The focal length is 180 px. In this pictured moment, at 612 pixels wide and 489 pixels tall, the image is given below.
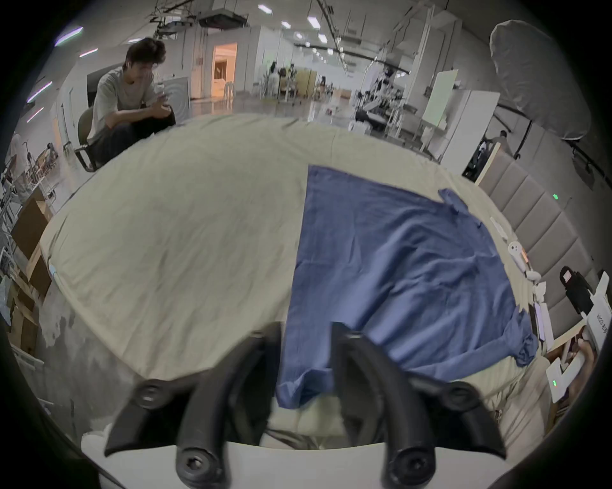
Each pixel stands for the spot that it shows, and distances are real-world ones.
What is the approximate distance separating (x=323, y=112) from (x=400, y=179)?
15.065ft

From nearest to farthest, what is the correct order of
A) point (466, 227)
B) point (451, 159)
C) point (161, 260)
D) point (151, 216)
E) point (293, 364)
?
point (293, 364)
point (161, 260)
point (151, 216)
point (466, 227)
point (451, 159)

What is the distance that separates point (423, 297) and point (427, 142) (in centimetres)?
469.6

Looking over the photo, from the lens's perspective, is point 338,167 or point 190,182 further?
point 338,167

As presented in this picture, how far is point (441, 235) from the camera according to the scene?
35.6 centimetres

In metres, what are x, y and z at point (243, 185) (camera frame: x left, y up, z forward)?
(0.128, 0.121, 0.340)

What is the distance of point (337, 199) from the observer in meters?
0.355

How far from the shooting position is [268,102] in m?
4.001

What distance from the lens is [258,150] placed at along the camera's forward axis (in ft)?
1.535

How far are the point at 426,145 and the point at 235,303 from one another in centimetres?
489.0

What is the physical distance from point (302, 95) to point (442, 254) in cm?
716.9

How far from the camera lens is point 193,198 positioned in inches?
11.66

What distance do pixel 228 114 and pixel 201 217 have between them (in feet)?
3.104

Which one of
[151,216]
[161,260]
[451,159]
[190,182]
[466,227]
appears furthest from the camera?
[451,159]

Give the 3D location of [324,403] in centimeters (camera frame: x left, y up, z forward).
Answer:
(-1.9, -16.2, 13.9)

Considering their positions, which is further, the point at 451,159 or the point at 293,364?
the point at 451,159

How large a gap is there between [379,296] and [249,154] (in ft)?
1.512

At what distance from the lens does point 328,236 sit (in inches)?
11.14

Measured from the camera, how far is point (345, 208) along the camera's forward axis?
1.108ft

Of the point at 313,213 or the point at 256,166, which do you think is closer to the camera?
the point at 313,213

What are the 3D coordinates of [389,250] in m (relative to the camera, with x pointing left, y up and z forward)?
(-0.134, -0.008, 0.275)

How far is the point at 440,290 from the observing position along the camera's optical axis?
0.804 ft

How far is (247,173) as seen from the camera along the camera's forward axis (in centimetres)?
37.5
